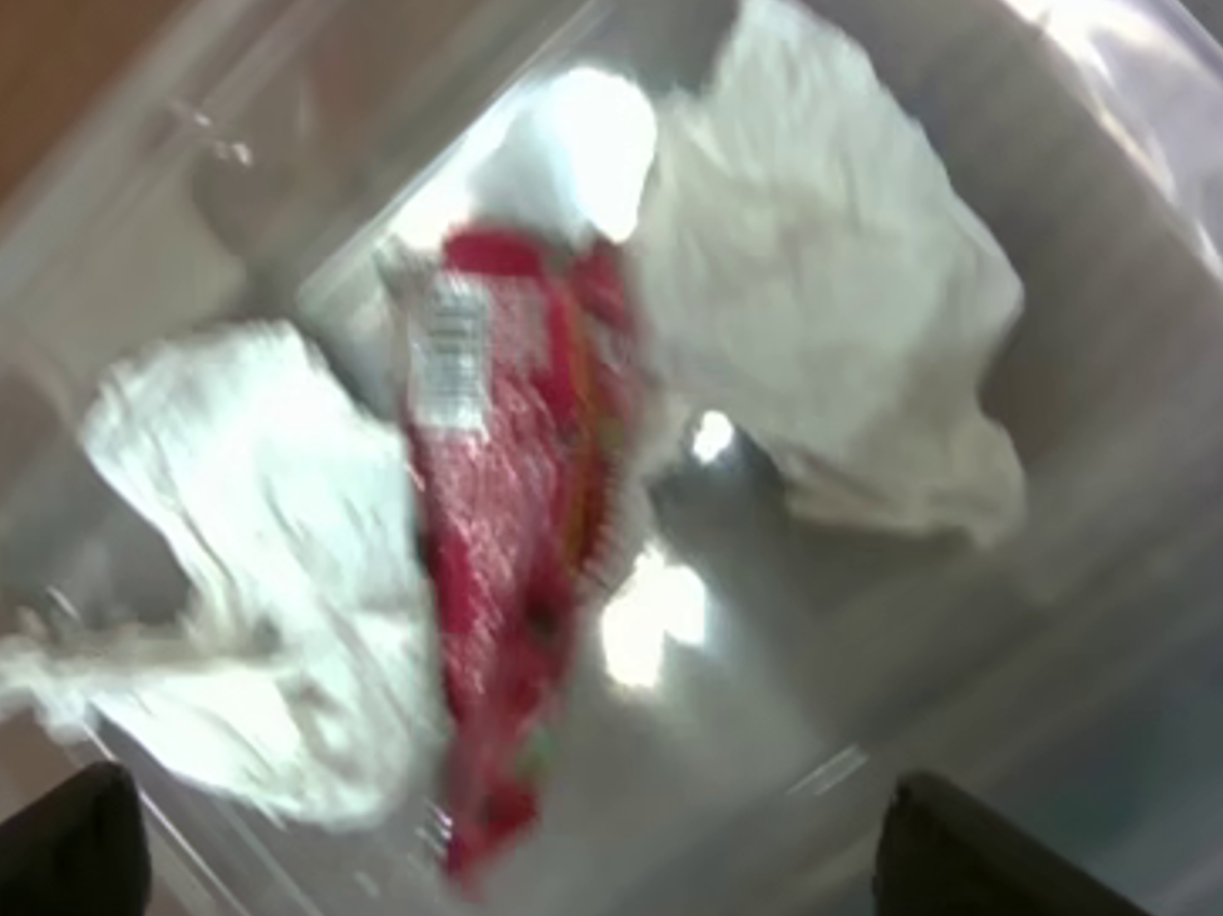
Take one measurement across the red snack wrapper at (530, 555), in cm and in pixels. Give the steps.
Real size ≈ 12.2 cm
Edges: (512, 231), (542, 769)
Size in pixels = √((542 - 512)² + (769 - 231)²) = 539 px
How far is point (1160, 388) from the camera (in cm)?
22.5
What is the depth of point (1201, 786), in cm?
23.2
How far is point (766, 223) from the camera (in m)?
0.22
